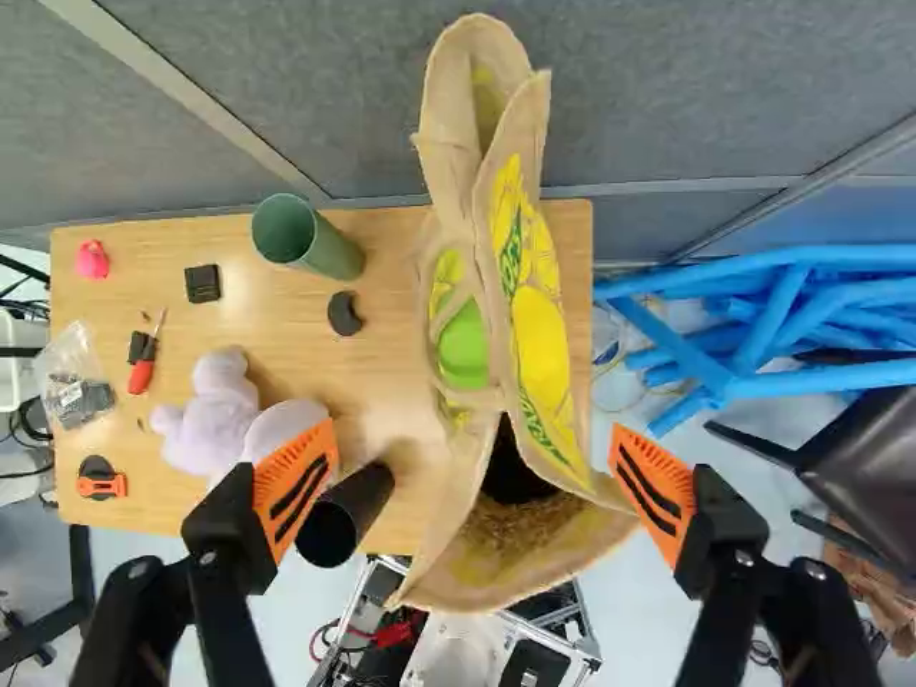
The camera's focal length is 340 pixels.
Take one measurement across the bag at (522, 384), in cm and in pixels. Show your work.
Real size ≈ 40.0 cm
Edge pixels: (511, 602), (538, 72)
Size in pixels = sqrt((538 - 511)^2 + (602 - 72)^2) = 531 px
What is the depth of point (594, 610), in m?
1.26
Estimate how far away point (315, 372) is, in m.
0.61
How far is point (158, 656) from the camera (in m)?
0.09
